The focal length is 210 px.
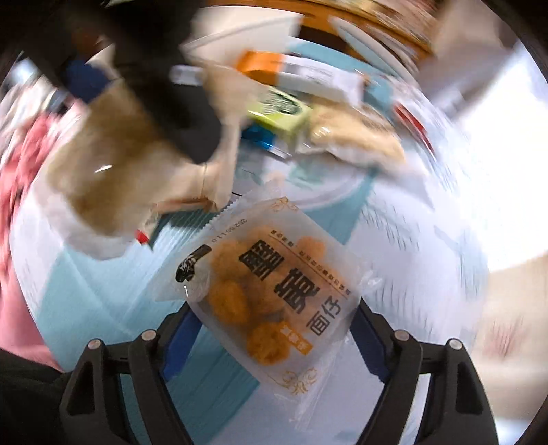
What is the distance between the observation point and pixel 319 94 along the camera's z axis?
7.13 inches

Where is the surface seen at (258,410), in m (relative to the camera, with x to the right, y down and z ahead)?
(-0.013, 0.137, 0.122)

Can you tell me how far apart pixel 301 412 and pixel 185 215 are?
19.1 cm

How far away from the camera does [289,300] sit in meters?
0.09

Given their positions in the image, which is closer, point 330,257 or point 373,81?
point 330,257

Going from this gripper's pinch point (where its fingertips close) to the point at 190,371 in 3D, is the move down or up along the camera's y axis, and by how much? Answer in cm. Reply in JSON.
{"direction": "down", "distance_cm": 6.7}

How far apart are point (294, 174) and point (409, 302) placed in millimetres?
162

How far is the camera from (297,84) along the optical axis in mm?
173

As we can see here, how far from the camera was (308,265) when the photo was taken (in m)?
0.10

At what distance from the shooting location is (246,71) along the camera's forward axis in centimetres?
16.1

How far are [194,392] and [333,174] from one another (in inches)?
9.01

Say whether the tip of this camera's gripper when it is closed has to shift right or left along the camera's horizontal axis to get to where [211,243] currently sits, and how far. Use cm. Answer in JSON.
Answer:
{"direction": "left", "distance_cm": 3.3}

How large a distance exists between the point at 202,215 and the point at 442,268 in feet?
0.81

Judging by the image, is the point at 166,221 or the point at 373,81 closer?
the point at 166,221

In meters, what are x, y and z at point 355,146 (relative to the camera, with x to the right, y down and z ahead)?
(0.076, -0.084, 0.175)

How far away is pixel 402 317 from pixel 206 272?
0.17 meters

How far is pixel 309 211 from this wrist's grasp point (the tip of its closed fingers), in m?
0.08

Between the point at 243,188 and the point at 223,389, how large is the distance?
0.548ft

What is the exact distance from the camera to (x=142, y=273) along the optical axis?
0.479 ft

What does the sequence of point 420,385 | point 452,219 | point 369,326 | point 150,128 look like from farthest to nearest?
1. point 452,219
2. point 420,385
3. point 369,326
4. point 150,128

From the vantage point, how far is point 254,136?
0.608ft

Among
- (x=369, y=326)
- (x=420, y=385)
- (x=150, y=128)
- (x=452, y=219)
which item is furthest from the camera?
(x=452, y=219)

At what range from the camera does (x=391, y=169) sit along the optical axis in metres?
0.20

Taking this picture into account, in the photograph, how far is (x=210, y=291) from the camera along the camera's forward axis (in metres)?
0.09

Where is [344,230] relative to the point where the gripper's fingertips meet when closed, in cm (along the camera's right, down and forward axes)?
(5.9, -4.2, 4.5)

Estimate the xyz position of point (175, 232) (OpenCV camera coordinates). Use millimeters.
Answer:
(-81, -3, 159)

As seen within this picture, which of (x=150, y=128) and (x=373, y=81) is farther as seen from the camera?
(x=373, y=81)
